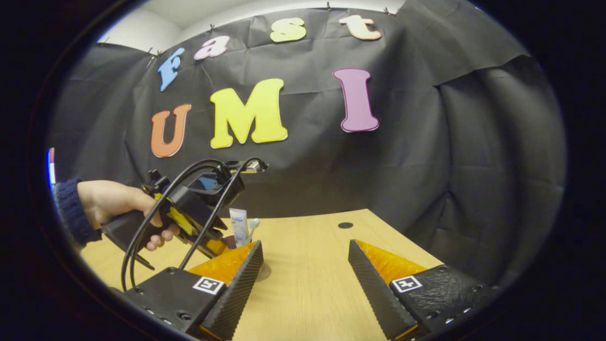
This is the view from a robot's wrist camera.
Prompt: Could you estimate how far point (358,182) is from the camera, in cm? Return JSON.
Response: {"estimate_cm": 69.3}

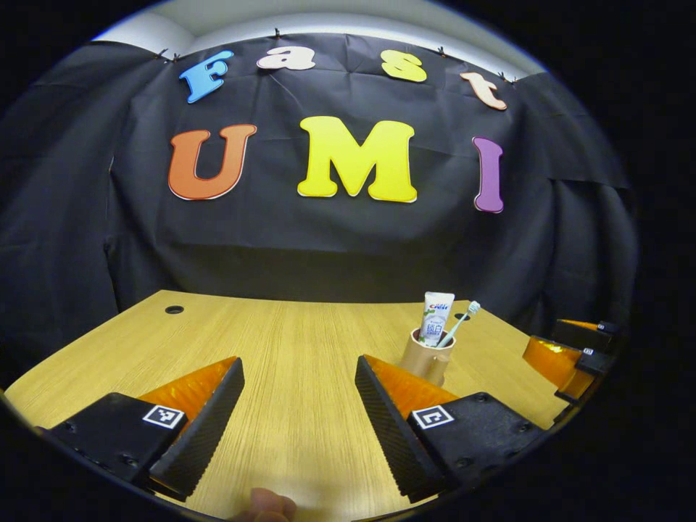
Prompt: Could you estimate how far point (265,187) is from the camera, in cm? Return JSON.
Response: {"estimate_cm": 47.4}

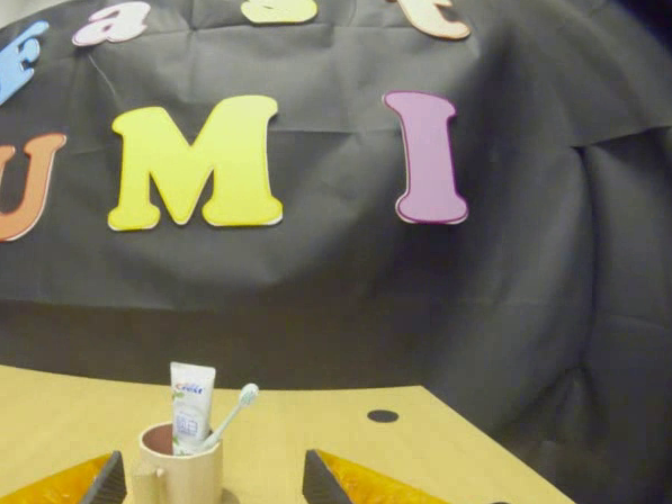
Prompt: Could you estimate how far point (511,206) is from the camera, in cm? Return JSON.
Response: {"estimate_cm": 72.1}

